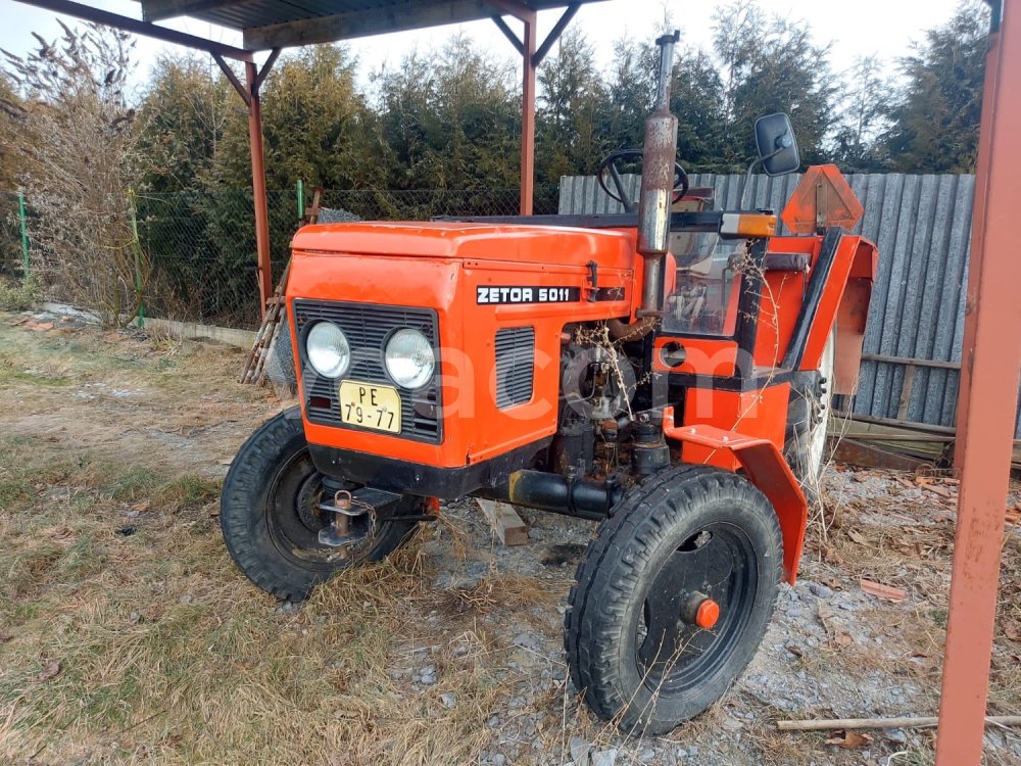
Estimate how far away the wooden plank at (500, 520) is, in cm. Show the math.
Opposite edges: (481, 499), (518, 546)
True span ≈ 28.5 cm
Span in the image = √((518 − 481)² + (546 − 499)²) = 60 px
Focal length ≈ 690 px
Distance = focal length × true span / span in the image = 690 × 28.5 / 60 = 327.8 cm
